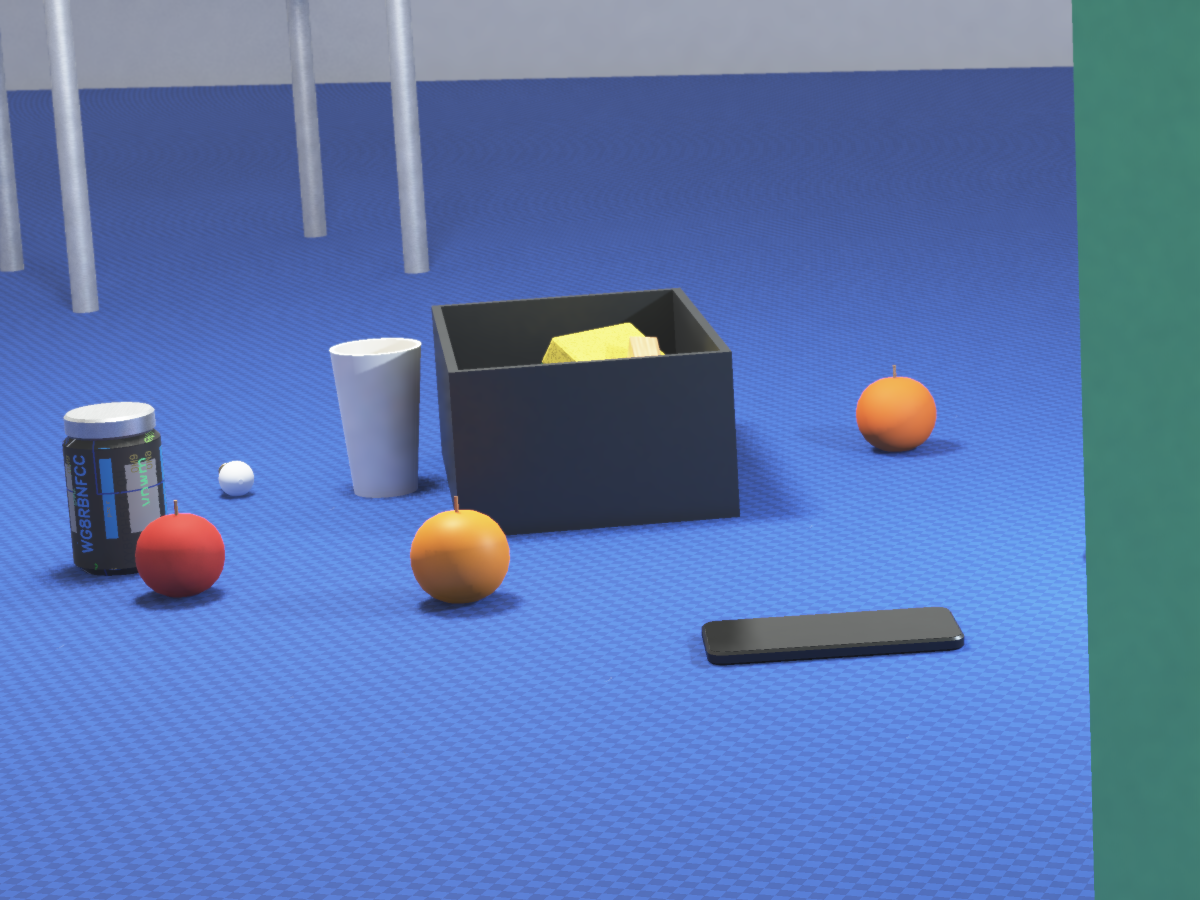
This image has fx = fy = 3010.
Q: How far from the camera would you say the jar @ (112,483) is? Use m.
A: 2.06
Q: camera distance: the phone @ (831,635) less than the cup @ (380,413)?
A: Yes
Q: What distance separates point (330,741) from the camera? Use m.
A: 1.68
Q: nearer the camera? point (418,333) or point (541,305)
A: point (541,305)
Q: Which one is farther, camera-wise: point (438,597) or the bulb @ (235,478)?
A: bulb @ (235,478)
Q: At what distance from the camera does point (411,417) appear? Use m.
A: 2.27
